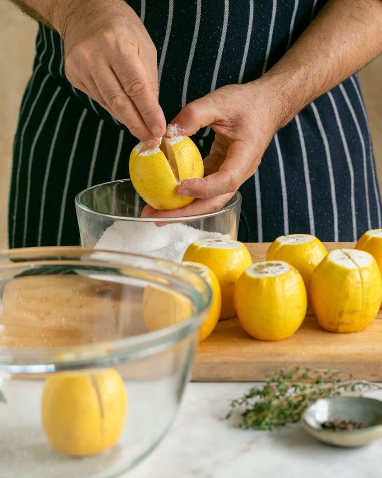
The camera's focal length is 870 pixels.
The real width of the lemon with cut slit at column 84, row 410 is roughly 6.3 cm.
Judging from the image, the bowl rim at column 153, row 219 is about 16.1 cm long.
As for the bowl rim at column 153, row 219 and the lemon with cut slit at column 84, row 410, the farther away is the bowl rim.
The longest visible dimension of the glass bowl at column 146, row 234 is 15.9 cm.
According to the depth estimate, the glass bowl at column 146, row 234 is 84.8 cm from the camera.
